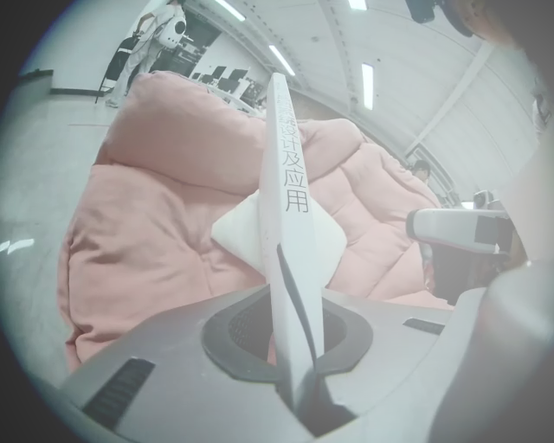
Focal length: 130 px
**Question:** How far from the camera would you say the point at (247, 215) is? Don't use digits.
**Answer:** Twenty-one centimetres

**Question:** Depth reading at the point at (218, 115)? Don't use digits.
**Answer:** Sixteen centimetres

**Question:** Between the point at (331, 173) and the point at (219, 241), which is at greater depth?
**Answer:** The point at (331, 173)

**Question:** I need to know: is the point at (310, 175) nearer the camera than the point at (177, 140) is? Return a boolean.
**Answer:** False

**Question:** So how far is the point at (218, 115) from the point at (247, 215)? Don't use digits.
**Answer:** Seventeen centimetres

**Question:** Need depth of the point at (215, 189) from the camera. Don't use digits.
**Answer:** Twenty-four centimetres

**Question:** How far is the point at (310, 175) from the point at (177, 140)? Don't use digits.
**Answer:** Thirty-three centimetres

